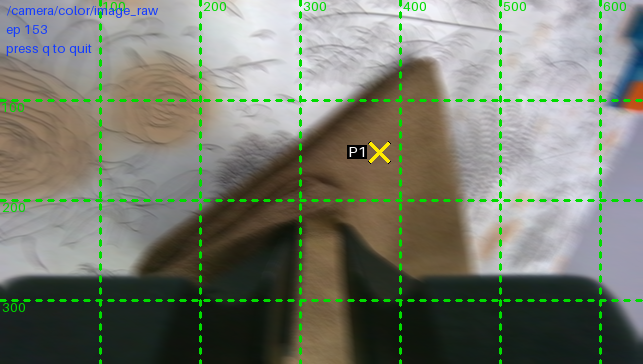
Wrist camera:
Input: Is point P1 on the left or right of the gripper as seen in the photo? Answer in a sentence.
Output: Compared with the jaws, point P1 is off to the right.
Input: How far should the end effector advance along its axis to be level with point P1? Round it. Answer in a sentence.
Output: Along the gripper's pointing direction, point P1 lies ahead of the fingertips by 3 centimetres.
